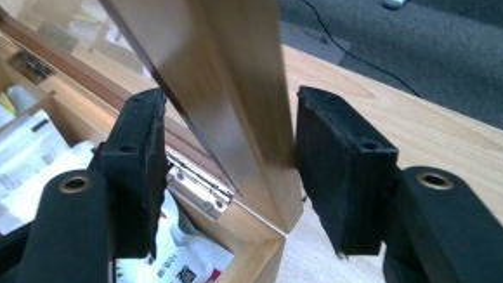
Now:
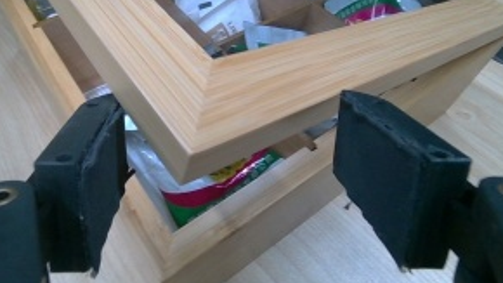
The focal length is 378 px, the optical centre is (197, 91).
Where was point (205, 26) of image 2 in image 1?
out of view
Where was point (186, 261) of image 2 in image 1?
out of view
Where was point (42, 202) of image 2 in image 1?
on the gripper
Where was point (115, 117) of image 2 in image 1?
on the gripper
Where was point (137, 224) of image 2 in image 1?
out of view
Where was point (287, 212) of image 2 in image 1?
out of view
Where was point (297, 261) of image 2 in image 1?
out of view
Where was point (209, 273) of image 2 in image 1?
out of view
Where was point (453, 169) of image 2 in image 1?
on the gripper
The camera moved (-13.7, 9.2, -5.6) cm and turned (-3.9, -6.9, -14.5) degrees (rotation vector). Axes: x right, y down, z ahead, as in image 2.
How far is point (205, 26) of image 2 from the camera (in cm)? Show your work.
In image 1: out of view, so can't triangulate
Estimated depth ≈ 22.7 cm
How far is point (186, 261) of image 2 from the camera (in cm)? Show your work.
In image 1: out of view, so can't triangulate
Estimated depth ≈ 12.8 cm
